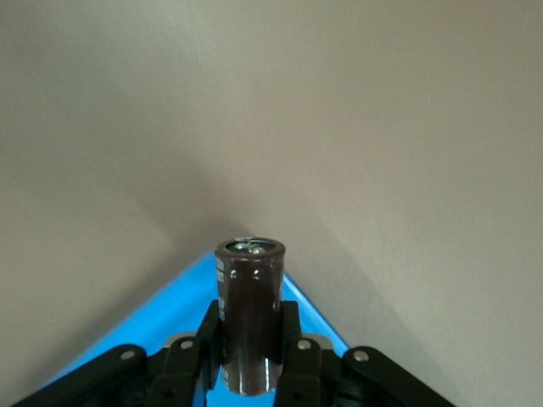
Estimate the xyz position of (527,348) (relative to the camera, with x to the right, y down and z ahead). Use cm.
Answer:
(20.6, 11.5, 26.5)

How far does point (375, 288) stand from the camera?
9.91 inches

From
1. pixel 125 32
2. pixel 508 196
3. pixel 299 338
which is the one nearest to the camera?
pixel 299 338

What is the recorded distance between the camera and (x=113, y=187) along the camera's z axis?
233 mm

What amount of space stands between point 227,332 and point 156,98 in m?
0.169

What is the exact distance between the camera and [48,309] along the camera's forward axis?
9.46 inches

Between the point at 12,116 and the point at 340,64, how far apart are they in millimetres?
230

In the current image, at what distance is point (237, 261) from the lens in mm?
125

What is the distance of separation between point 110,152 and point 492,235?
29.1cm

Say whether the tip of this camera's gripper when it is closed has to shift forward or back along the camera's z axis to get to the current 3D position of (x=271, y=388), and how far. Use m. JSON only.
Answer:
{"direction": "back", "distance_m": 0.027}

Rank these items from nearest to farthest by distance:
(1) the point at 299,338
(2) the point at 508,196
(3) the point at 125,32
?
(1) the point at 299,338
(3) the point at 125,32
(2) the point at 508,196

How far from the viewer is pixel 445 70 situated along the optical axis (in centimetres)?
23.5

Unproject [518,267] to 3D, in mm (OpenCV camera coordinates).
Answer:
(192, 48, 256)

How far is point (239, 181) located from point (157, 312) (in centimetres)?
10.3

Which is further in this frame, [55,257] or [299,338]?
[55,257]

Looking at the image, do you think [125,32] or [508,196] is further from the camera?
[508,196]

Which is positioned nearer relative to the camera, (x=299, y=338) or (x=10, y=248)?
(x=299, y=338)

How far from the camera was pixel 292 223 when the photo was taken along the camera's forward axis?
0.795 ft

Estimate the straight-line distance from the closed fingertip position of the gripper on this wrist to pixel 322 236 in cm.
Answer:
10.1

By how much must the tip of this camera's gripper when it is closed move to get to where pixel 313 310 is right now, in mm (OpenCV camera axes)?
(36, 6, 52)

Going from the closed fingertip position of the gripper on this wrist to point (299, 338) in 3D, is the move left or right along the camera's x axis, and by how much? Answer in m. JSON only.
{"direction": "right", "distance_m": 0.020}

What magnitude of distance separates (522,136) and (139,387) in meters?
0.290

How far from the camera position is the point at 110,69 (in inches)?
8.80

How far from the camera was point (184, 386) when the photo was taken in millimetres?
88

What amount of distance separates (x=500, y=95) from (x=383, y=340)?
204 mm

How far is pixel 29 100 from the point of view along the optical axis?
223 millimetres

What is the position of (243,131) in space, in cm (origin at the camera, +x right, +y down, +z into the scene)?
(-2.1, -5.3, 23.3)
